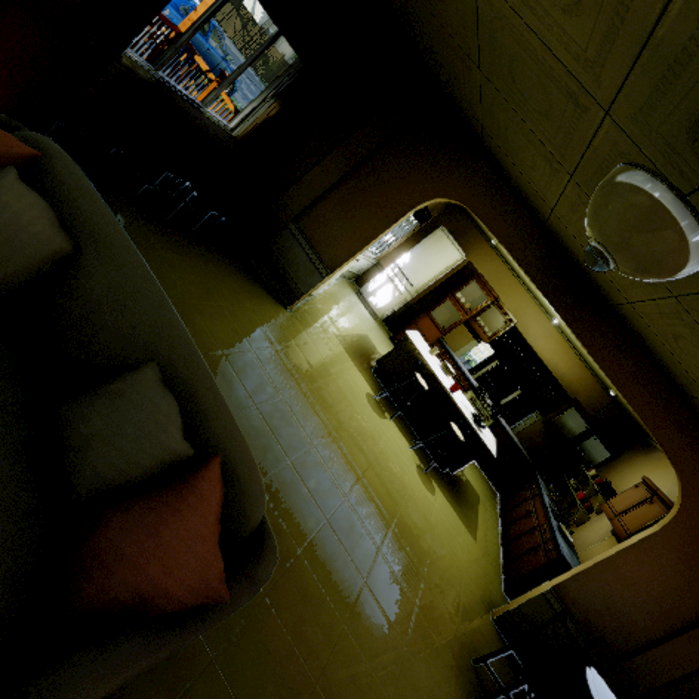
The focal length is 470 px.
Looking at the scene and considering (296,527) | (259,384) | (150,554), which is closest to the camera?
(150,554)

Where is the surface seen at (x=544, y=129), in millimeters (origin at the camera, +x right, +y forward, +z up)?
(1244, 2929, 1415)

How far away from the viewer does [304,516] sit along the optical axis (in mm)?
3415

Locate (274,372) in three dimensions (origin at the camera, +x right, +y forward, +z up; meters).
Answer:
(-0.69, 4.38, -0.19)

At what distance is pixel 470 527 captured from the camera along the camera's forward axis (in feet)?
21.3

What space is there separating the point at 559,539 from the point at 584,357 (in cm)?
405

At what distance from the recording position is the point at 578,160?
110 inches

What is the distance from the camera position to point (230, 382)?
11.9 ft

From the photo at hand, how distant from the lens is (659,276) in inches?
63.9

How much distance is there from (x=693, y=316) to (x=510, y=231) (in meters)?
2.29

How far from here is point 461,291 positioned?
977 cm

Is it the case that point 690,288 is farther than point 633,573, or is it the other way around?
point 633,573

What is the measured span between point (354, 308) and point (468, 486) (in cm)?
361

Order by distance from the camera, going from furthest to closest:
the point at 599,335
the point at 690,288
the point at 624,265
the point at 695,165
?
the point at 599,335 → the point at 690,288 → the point at 695,165 → the point at 624,265

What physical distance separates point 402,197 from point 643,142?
132 inches

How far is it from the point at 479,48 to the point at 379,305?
6.78m

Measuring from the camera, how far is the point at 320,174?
5416 millimetres

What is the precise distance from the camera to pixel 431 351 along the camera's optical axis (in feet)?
24.3

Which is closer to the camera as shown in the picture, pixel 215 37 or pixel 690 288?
pixel 690 288

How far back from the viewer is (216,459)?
1556 mm

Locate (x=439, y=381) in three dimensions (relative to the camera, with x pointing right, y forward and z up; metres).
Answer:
(1.24, 6.66, -0.41)

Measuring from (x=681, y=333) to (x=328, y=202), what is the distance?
12.2 ft

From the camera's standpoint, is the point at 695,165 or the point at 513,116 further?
the point at 513,116
